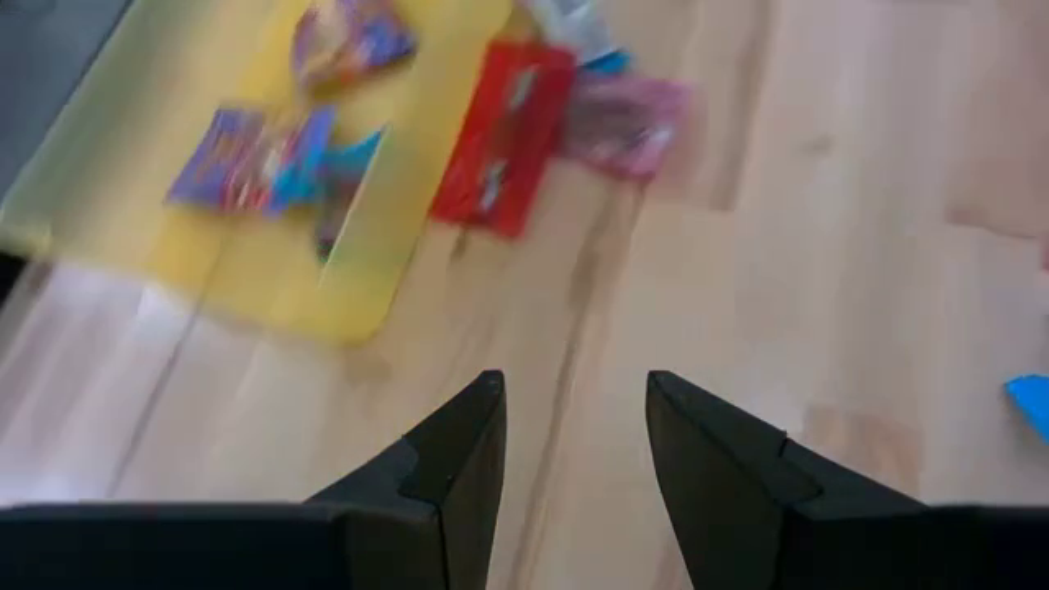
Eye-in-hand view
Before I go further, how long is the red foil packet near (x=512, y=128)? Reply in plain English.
From one end to the other, the red foil packet near (x=512, y=128) is roughly 10.4cm.
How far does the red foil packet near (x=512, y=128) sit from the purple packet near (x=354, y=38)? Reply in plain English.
The direct distance between the purple packet near (x=354, y=38) and the red foil packet near (x=512, y=128) works out to 12.4cm.
